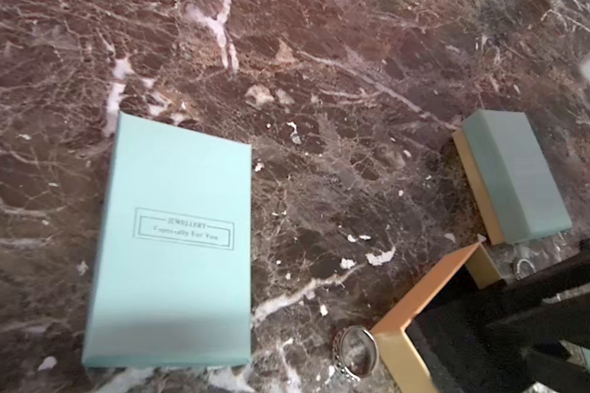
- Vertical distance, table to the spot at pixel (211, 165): 1.1 in.
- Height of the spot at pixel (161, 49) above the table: 0.0 in.
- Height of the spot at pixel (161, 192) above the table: 1.1 in.
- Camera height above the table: 6.4 in.
